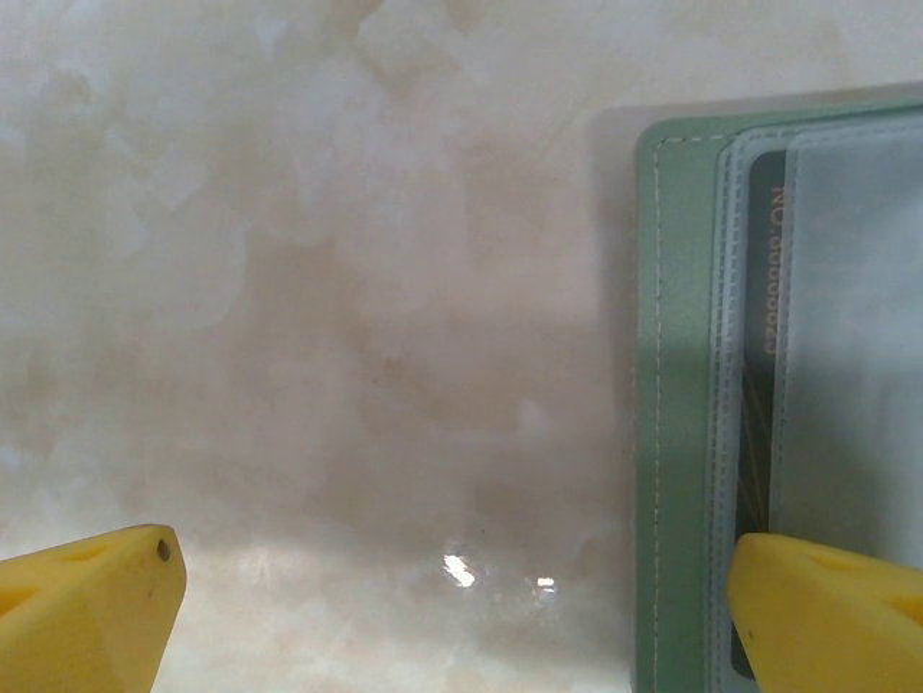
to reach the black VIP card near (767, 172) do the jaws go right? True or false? True
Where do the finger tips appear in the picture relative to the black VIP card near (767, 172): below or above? Below
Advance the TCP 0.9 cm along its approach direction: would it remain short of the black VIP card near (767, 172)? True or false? True
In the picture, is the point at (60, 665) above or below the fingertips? Below
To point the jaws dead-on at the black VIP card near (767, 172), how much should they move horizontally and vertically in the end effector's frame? Right by 4.7 cm, up by 5.9 cm
